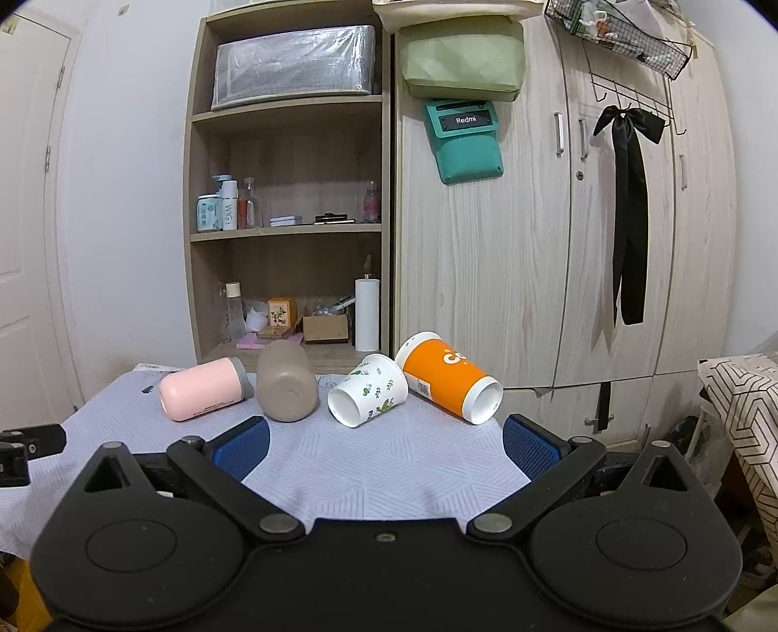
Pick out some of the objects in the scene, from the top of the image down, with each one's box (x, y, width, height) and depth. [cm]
green bag: [398, 16, 127, 85], 50.6 cm
plastic-wrapped box: [212, 25, 163, 85], 62.7 cm
teal pouch: [425, 100, 78, 84], 62.0 cm
black ribbon bow: [594, 105, 71, 220], 61.3 cm
white cylinder: [221, 180, 17, 50], 77.4 cm
white cylinder: [355, 279, 25, 73], 86.3 cm
cardboard box: [267, 297, 30, 31], 99.6 cm
white paper cup: [246, 304, 22, 28], 99.9 cm
cardboard box: [302, 315, 47, 27], 93.8 cm
orange paper cup: [395, 332, 108, 93], 45.7 cm
brown cup: [256, 340, 62, 82], 40.5 cm
white paper cup: [328, 354, 80, 74], 42.3 cm
pink cup: [159, 358, 94, 63], 39.3 cm

